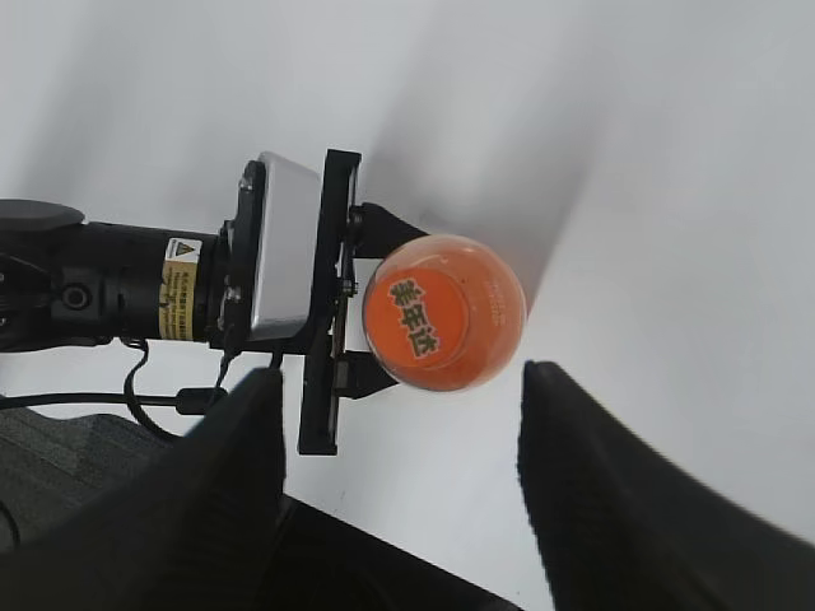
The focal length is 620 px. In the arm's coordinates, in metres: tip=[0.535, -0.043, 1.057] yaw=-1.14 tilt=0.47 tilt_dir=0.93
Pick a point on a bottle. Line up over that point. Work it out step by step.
Bottle: at (446, 304)
Spot straight below the gripper: (450, 367)
Error right in the picture ≈ -0.001 m
Error up in the picture ≈ 0.018 m
Picture right, in the arm's axes = (cos(yaw), sin(yaw)) = (cos(-1.14), sin(-1.14)) = (0.418, -0.909)
Picture up, in the arm's axes = (-sin(yaw), cos(yaw)) = (0.909, 0.418)
Move = error right × picture right + error up × picture up = -0.001 × (0.418, -0.909) + 0.018 × (0.909, 0.418) = (0.016, 0.008) m
Goal = tip + move = (0.535, -0.043) + (0.016, 0.008) = (0.551, -0.035) m
Distance to move = √(0.016² + 0.008²) = 0.018 m
Lined up already (within 0.02 m)? 0.018 < 0.02, so yes
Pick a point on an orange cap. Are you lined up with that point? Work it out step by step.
Orange cap: at (417, 315)
Spot straight below the gripper: (450, 367)
Error right in the picture ≈ -0.009 m
Error up in the picture ≈ 0.015 m
Picture right, in the arm's axes = (cos(yaw), sin(yaw)) = (cos(-1.14), sin(-1.14)) = (0.418, -0.909)
Picture up, in the arm's axes = (-sin(yaw), cos(yaw)) = (0.909, 0.418)
Move = error right × picture right + error up × picture up = -0.009 × (0.418, -0.909) + 0.015 × (0.909, 0.418) = (0.010, 0.014) m
Goal = tip + move = (0.535, -0.043) + (0.010, 0.014) = (0.545, -0.029) m
Distance to move = √(0.010² + 0.014²) = 0.017 m
Lined up (within 0.02 m)? 0.017 < 0.02, so yes
